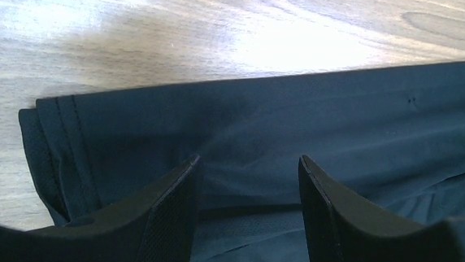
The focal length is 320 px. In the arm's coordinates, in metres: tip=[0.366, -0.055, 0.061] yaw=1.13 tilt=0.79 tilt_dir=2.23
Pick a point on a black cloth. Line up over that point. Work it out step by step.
Black cloth: pixel (421, 140)
Spot straight below the gripper: (220, 140)
Gap right in the picture ≈ 0.170 m
Gap up in the picture ≈ -0.017 m
Picture right, in the arm's axes = (cos(yaw), sin(yaw)) = (cos(1.13), sin(1.13)) = (0.427, 0.904)
Picture up, in the arm's axes = (-sin(yaw), cos(yaw)) = (-0.904, 0.427)
Move = gap right × picture right + gap up × picture up = 0.170 × (0.427, 0.904) + (-0.017) × (-0.904, 0.427) = (0.088, 0.146) m
Target = tip + move = (0.366, -0.055) + (0.088, 0.146) = (0.454, 0.091) m
Distance to move = √(0.088² + 0.146²) = 0.170 m
Lined up to begin with (within 0.02 m)? 0.170 ≥ 0.02, so no
